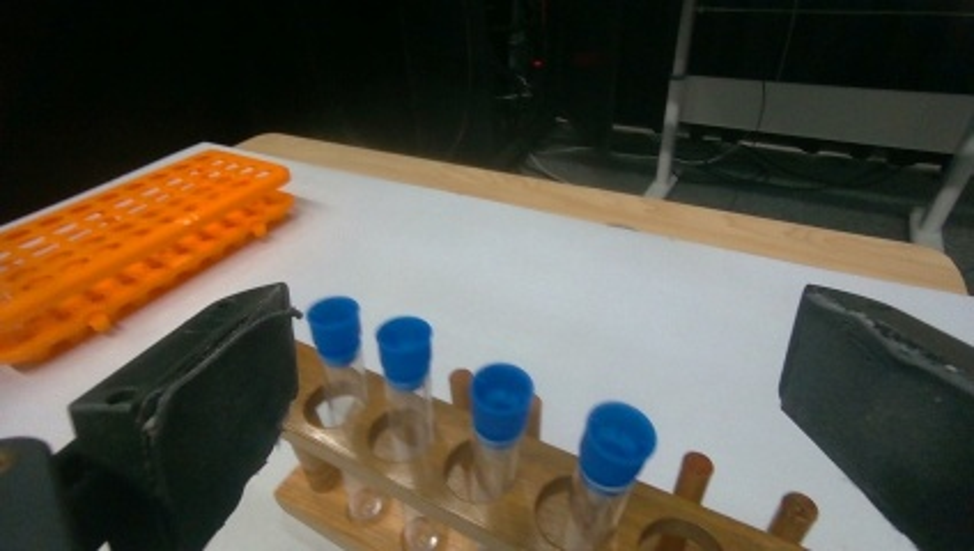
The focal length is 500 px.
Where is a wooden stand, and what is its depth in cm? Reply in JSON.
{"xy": [515, 522], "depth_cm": 13.9}
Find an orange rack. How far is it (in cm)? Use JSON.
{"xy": [93, 258], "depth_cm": 34.3}
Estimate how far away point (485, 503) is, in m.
0.144
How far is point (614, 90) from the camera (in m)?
1.602
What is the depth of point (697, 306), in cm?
33.3
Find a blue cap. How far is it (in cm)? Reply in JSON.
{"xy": [501, 386], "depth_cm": 13.2}
